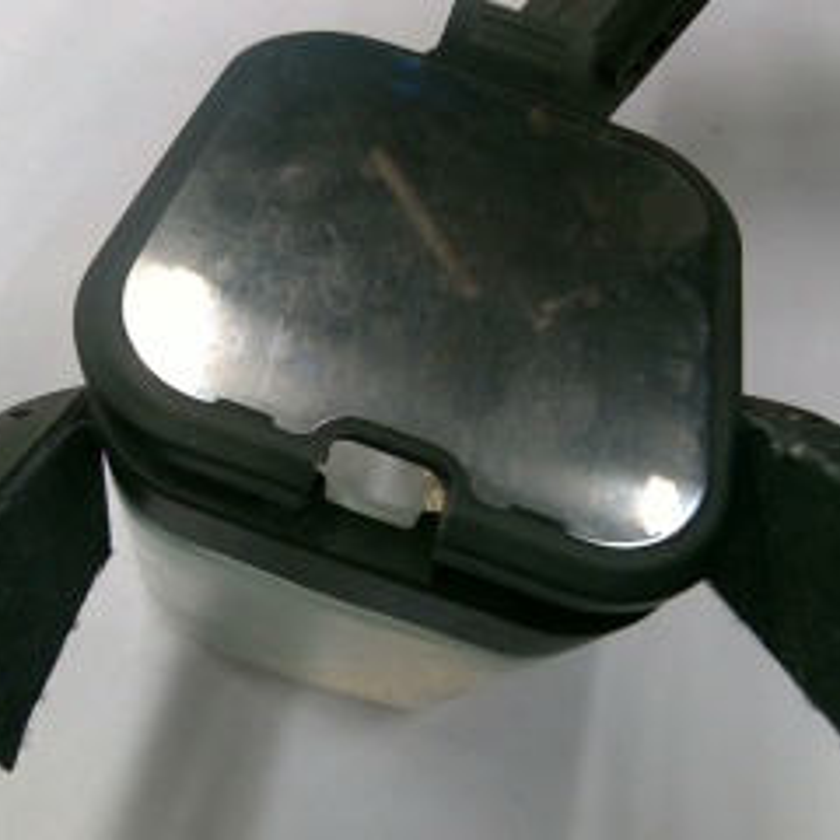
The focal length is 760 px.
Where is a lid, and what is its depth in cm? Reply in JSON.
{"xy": [418, 267], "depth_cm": 8.3}
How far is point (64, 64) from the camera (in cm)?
22.0
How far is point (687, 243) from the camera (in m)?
0.09
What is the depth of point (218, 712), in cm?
14.8
